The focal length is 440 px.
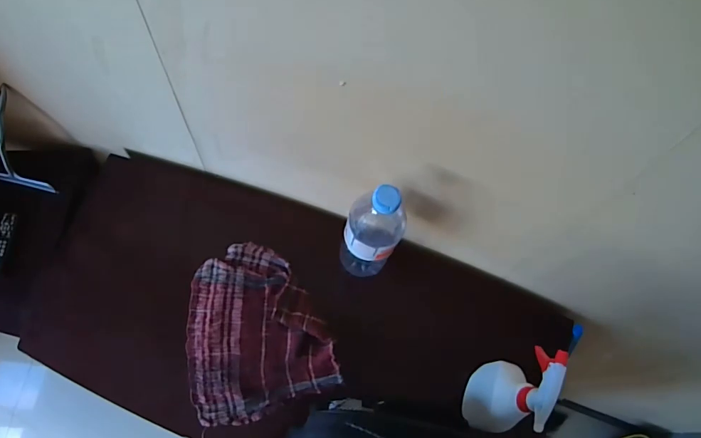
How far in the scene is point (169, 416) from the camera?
0.547 m

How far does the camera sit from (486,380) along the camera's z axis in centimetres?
56.0

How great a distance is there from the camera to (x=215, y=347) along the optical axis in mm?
601

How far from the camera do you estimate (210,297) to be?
2.069 feet

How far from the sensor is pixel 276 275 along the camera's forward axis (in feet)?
2.135

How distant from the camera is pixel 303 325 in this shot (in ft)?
2.002

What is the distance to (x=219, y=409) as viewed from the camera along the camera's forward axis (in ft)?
1.852

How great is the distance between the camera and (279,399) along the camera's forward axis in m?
0.583
